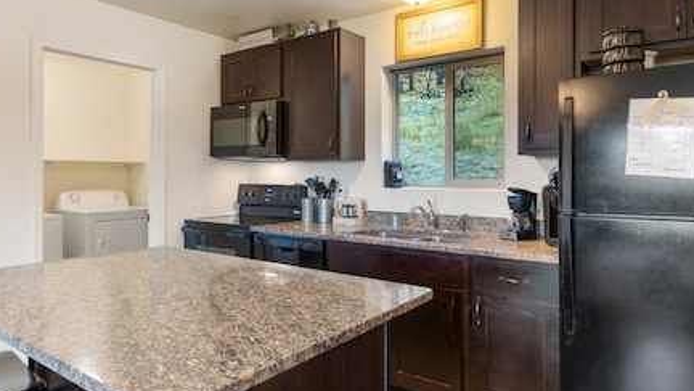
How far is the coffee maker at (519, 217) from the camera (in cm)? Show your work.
Edge pixels: (521, 188), (522, 240)
Real span ≈ 28.0 cm
Span in the image = √((522 - 521)² + (240 - 188)²) = 52 px
Focal length ≈ 480 px
Depth = focal length · real span / span in the image = 480 · 28.0 / 52 = 258.5 cm
